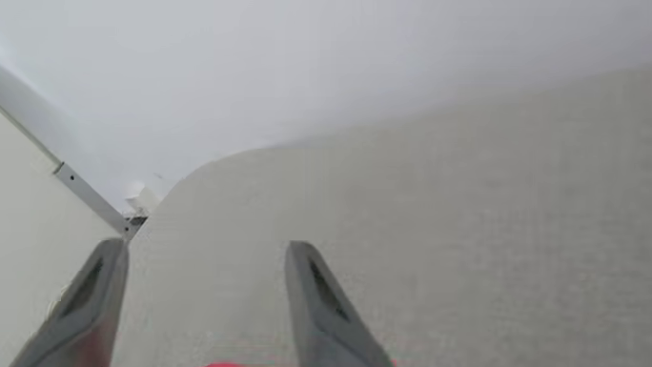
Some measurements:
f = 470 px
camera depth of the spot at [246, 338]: 36.2 centimeters
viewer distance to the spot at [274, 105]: 88.2 centimeters
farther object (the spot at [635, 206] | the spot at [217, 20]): the spot at [217, 20]
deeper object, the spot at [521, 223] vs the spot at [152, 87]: the spot at [152, 87]
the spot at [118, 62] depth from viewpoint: 96.4 centimeters
